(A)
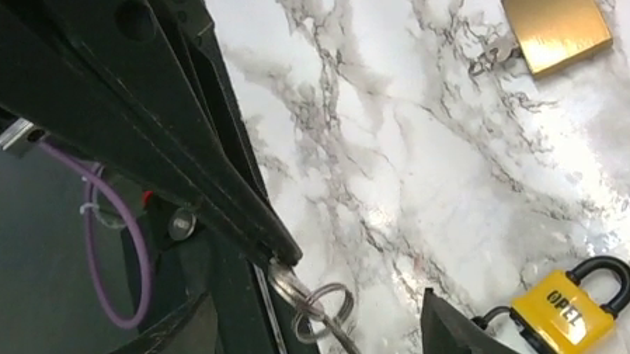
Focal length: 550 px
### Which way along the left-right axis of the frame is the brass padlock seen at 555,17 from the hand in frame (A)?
Right.

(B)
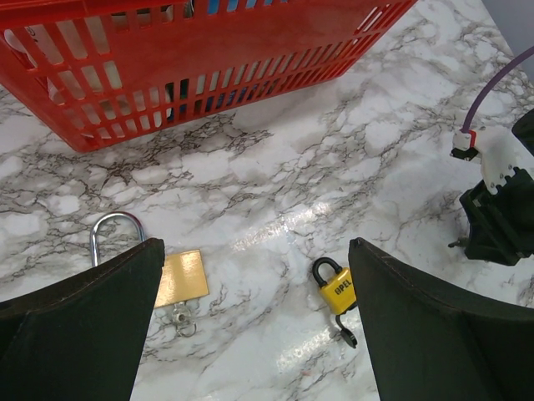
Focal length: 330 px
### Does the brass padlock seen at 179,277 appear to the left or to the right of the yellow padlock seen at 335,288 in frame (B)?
Left.

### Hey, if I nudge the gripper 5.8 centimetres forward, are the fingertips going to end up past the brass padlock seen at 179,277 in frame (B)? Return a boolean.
False

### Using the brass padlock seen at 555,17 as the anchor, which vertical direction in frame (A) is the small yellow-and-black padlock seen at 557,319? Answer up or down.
Down.

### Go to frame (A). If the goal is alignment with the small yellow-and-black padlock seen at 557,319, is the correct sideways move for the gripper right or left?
Right.

